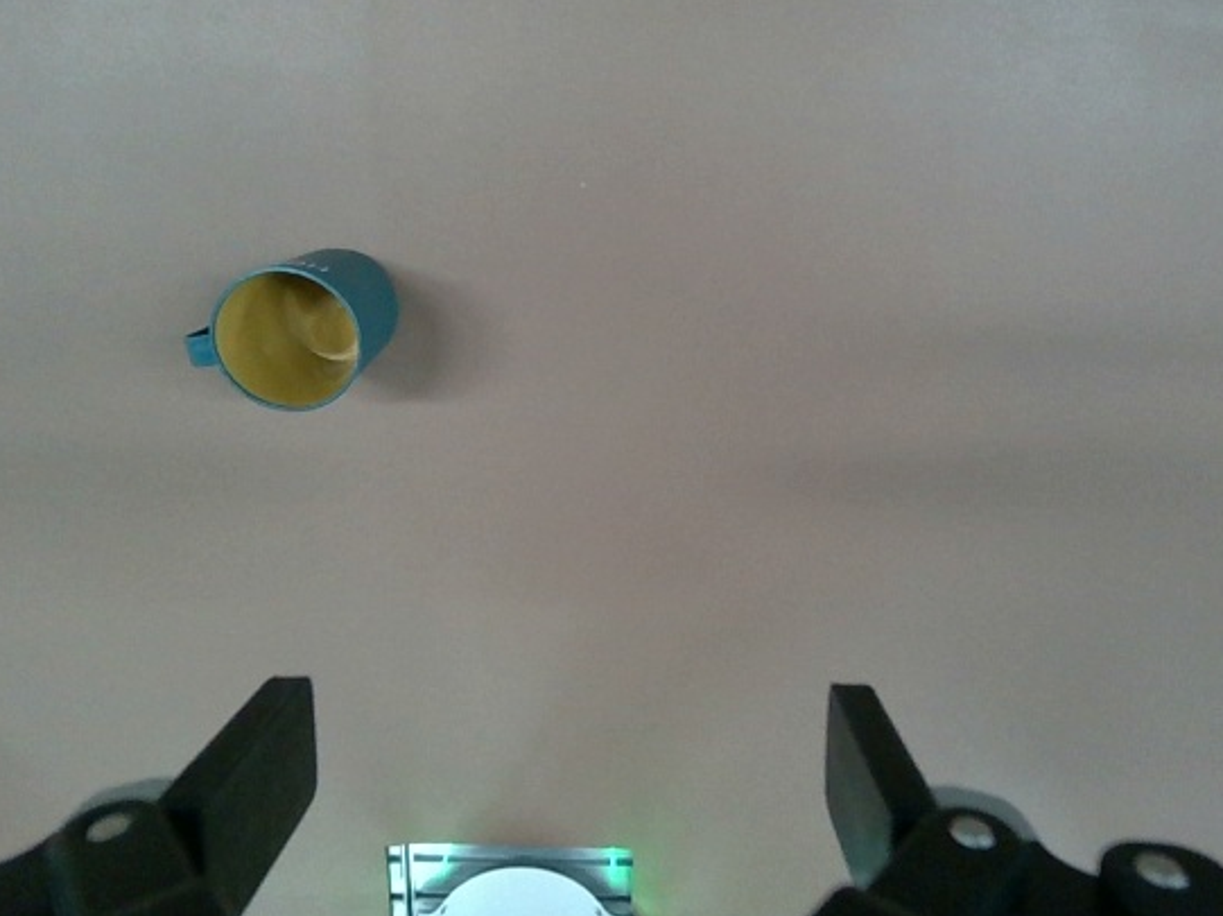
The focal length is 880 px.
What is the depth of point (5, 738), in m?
0.660
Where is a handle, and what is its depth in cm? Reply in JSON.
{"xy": [202, 344], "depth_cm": 49.4}
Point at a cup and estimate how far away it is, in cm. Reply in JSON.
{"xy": [297, 329], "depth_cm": 55.9}
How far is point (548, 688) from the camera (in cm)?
65.3
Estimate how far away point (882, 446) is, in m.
0.599
